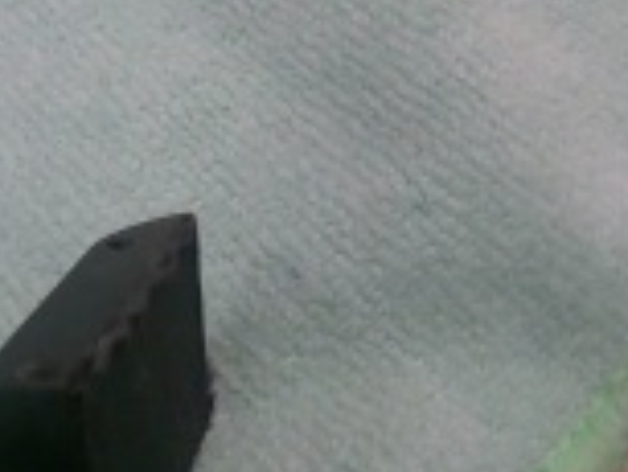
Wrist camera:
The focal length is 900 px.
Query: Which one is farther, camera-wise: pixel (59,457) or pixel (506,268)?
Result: Pixel (506,268).
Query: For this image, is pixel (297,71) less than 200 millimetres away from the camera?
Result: Yes.
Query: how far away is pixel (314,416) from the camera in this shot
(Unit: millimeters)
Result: 93 millimetres.
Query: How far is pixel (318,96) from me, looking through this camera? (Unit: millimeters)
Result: 116 millimetres.
